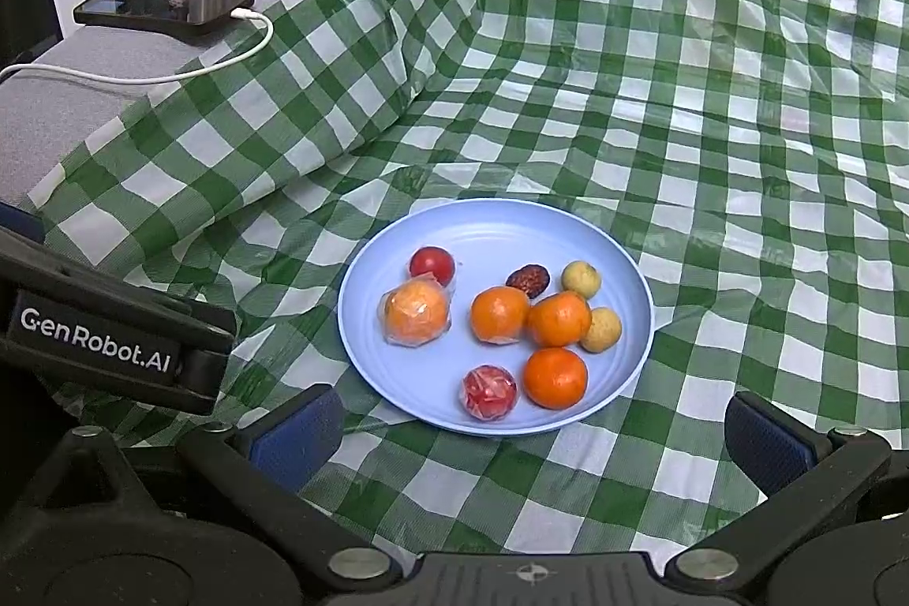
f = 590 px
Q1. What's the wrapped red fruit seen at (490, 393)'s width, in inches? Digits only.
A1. 1.2

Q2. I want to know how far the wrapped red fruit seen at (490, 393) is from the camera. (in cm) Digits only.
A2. 31.5

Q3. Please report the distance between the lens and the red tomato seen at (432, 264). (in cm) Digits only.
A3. 38.7

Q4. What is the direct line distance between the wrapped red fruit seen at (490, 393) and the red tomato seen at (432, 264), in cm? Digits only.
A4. 10.8

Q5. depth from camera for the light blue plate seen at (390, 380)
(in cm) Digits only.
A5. 33.9

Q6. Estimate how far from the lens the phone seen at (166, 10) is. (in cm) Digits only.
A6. 36.1

